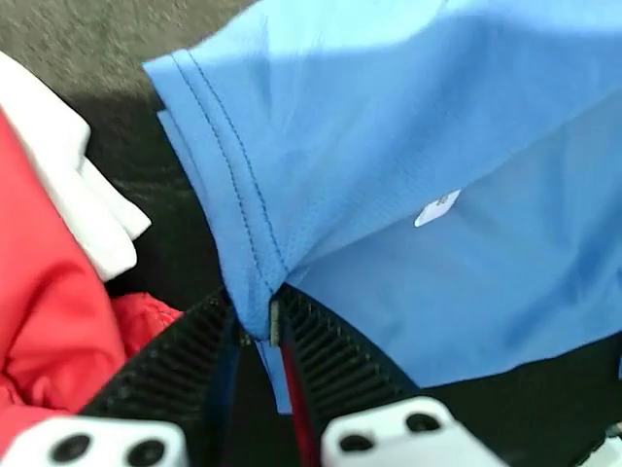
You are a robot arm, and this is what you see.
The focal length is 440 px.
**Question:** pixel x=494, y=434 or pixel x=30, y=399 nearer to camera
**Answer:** pixel x=30, y=399

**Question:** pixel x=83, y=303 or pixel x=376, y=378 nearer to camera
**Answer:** pixel x=376, y=378

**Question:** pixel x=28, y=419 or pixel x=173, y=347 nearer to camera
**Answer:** pixel x=173, y=347

